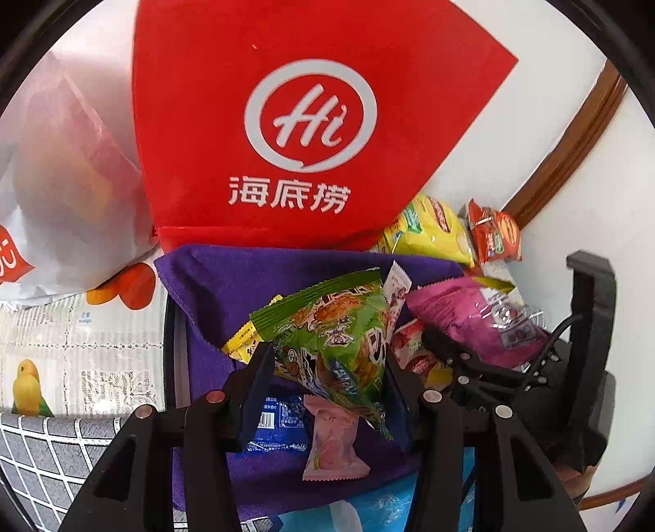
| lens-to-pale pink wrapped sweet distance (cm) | 15.2 |
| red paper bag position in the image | column 311, row 135 |
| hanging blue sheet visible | No. |
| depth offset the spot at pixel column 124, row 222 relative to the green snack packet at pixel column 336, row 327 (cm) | 6.9 |
